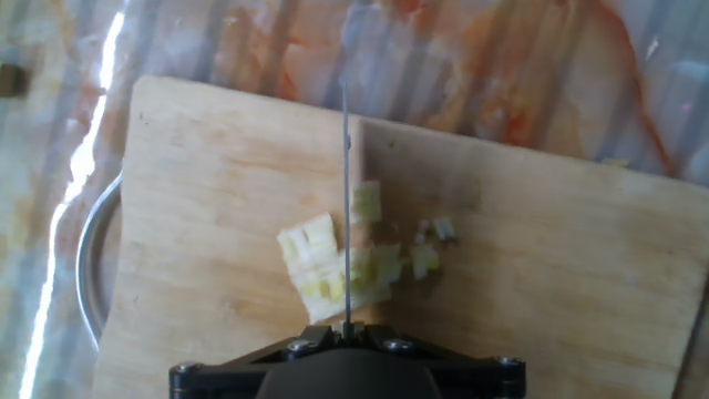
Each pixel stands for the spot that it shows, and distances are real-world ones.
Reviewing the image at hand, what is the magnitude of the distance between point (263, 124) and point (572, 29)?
7.10 inches

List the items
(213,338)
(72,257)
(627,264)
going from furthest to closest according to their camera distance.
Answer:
(72,257) → (213,338) → (627,264)

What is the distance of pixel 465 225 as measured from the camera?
0.920 ft

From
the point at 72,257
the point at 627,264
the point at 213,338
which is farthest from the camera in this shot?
the point at 72,257

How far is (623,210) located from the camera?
27.3 centimetres

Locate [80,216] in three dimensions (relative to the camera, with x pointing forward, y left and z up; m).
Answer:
(0.317, 0.175, -0.014)

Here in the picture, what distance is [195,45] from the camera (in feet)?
0.982

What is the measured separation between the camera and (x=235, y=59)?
0.298 metres

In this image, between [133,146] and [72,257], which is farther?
[72,257]

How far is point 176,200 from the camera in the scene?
0.293m

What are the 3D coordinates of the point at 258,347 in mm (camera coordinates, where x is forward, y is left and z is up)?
(298, 59, -90)

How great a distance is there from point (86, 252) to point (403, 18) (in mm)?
242

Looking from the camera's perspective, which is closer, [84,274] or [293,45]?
[293,45]

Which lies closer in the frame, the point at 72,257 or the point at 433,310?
the point at 433,310

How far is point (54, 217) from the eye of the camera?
0.319 metres

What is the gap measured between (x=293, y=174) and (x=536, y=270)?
14.7 cm

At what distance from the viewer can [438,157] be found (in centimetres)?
27.9

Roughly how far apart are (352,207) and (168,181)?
0.356ft

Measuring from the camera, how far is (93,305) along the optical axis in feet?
1.051

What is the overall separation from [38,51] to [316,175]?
19.1cm

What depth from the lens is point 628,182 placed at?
271 mm

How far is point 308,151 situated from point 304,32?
7.1 cm

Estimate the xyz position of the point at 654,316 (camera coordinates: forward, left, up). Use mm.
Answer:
(276, -163, -67)
